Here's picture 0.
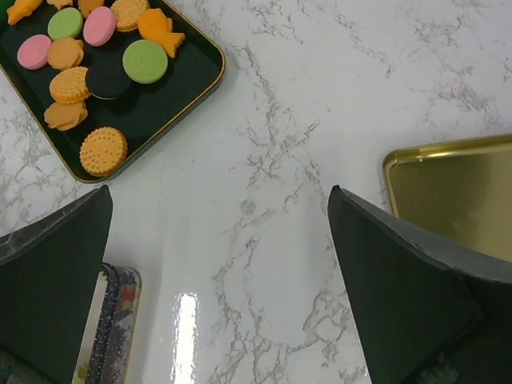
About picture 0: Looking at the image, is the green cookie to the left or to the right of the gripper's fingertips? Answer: left
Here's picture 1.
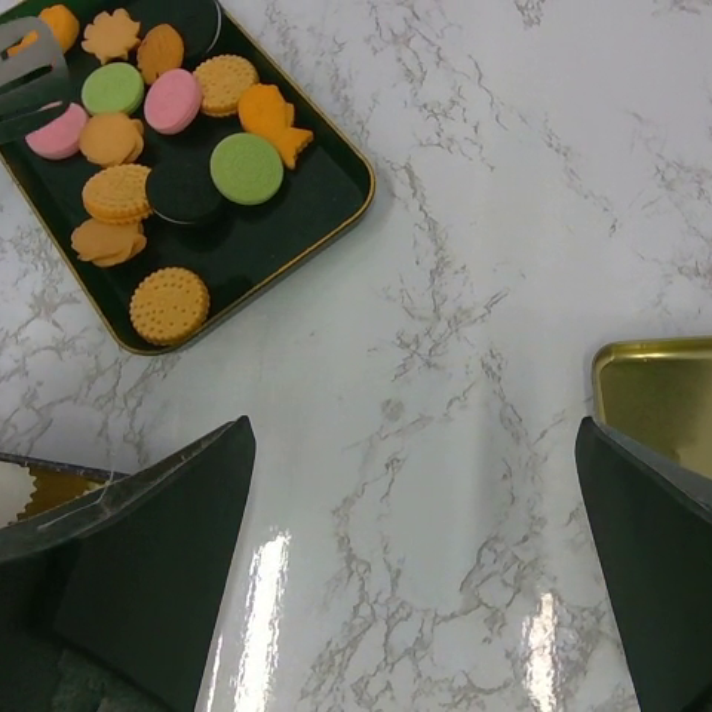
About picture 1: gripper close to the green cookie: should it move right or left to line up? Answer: left
